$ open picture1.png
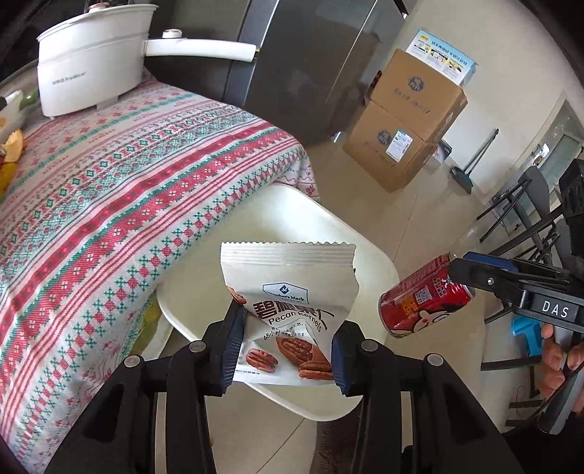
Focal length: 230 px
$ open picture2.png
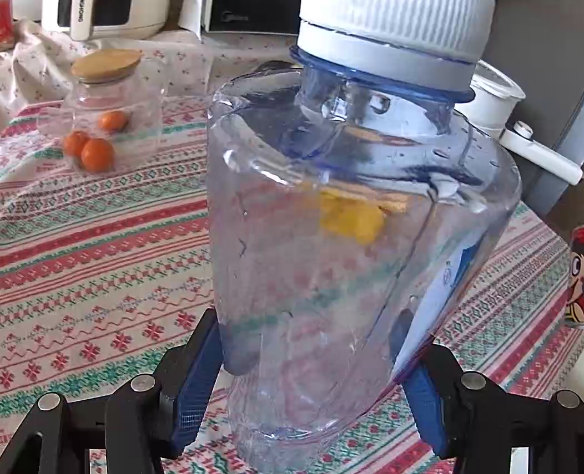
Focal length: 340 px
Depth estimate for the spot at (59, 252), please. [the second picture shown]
Close to 27.2 centimeters.
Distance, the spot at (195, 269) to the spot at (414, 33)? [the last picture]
Around 28.0 centimeters, point to point.
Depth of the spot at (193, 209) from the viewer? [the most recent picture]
I'd estimate 34.5 centimeters.
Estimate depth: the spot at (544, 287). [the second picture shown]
36.2 centimeters.
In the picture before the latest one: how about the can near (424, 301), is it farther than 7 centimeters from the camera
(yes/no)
Yes
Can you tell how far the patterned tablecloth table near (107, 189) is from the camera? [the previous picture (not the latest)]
Roughly 14.8 centimeters.
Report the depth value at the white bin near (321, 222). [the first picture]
Close to 30.3 centimeters.
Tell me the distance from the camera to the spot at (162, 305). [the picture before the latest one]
About 15.8 centimeters.
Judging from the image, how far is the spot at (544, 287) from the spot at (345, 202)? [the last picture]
That's roughly 46.2 centimeters.
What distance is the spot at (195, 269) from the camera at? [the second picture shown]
I'd estimate 29.6 centimeters.
